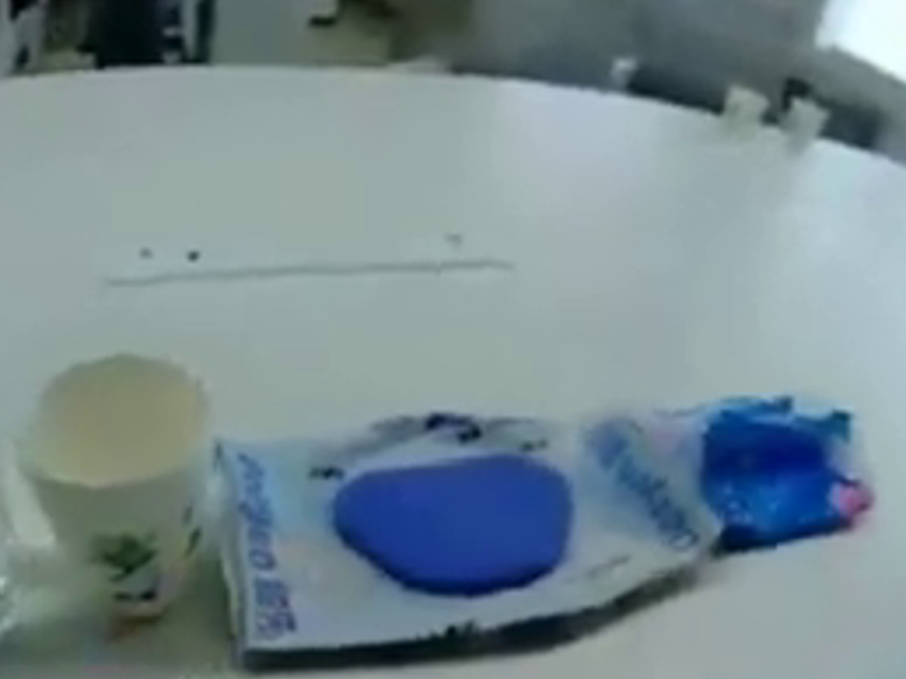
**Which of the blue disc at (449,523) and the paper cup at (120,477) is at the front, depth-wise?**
The paper cup.

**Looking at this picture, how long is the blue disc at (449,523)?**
10.3 centimetres.

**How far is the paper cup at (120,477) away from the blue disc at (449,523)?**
14.3 centimetres.

